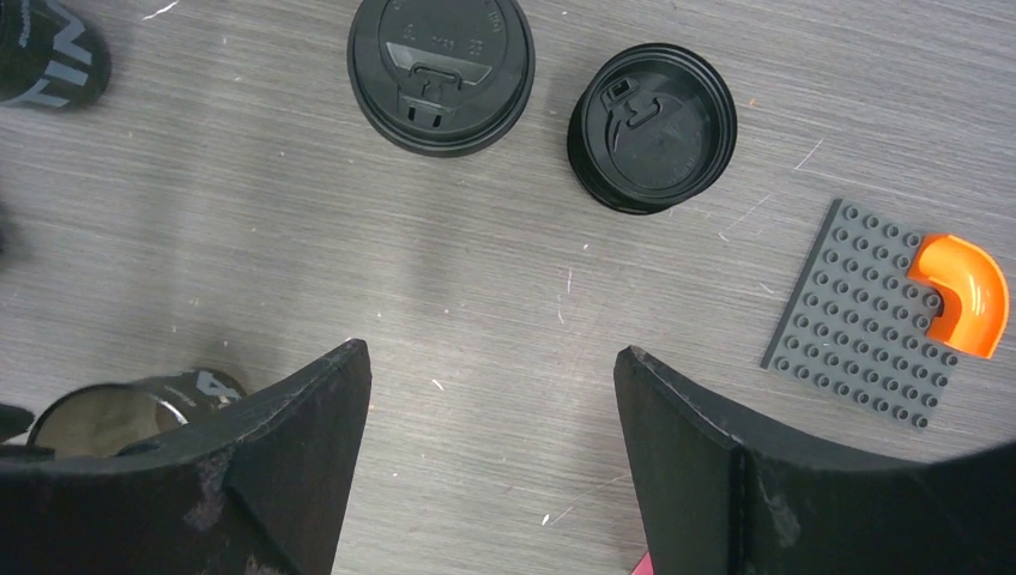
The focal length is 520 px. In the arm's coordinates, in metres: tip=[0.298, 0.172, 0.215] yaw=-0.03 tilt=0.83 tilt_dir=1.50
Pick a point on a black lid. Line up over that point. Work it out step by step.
Black lid: pixel (654, 119)
Spot straight below the gripper: (483, 308)
Offset right in the image ≈ 0.102 m
Offset up in the image ≈ 0.114 m
Image right, in the arm's axes = (cos(yaw), sin(yaw)) = (cos(-0.03), sin(-0.03)) = (1.000, -0.030)
Image up, in the arm's axes = (-sin(yaw), cos(yaw)) = (0.030, 1.000)
Move = offset right × image right + offset up × image up = 0.102 × (1.000, -0.030) + 0.114 × (0.030, 1.000) = (0.105, 0.111) m
New position = tip + move = (0.298, 0.172) + (0.105, 0.111) = (0.403, 0.283) m
Length of the move = √(0.105² + 0.111²) = 0.153 m
Lined up to begin with (within 0.02 m)? 0.153 ≥ 0.02, so no
